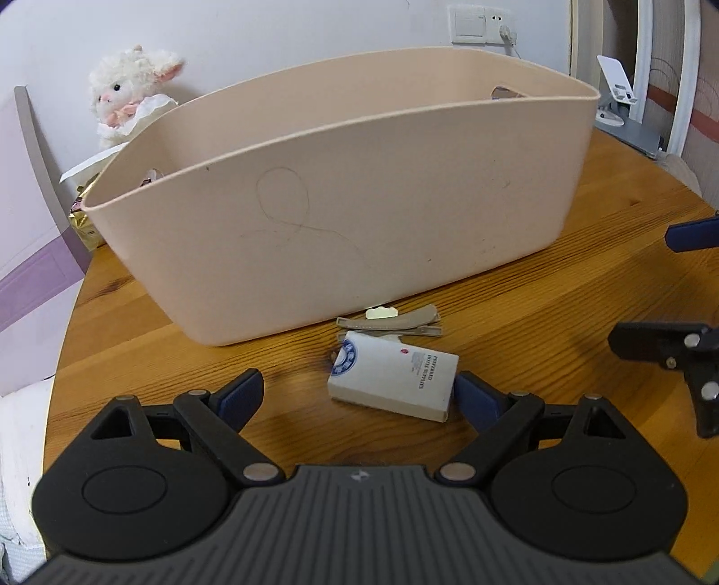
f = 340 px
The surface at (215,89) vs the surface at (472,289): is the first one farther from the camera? Yes
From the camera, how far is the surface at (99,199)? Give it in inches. 4.9 inches
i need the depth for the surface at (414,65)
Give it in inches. 10.0 inches
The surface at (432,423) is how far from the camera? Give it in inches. 5.8 inches
